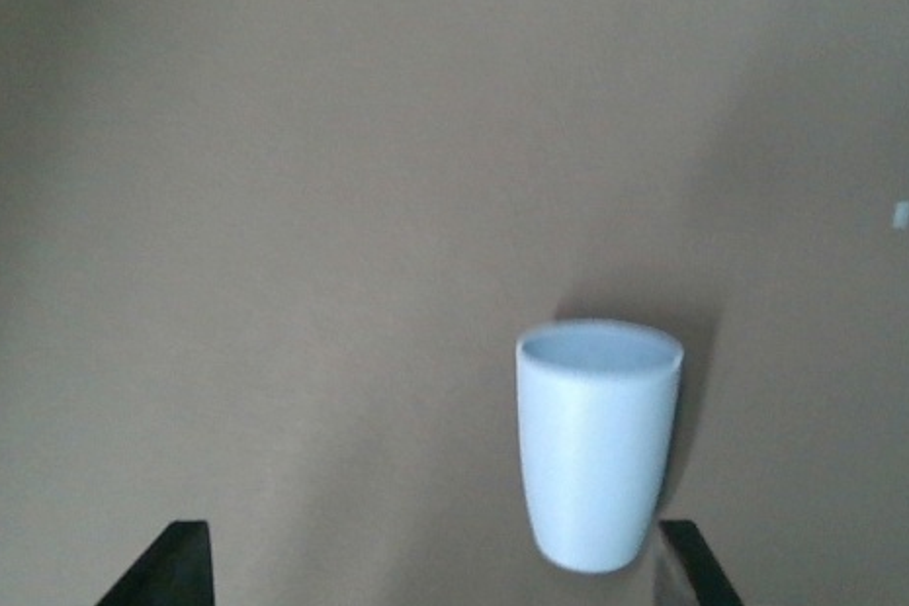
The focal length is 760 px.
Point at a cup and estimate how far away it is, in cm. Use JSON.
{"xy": [599, 446], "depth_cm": 35.4}
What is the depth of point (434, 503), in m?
0.423
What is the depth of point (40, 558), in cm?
47.5
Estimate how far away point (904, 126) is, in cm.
35.5
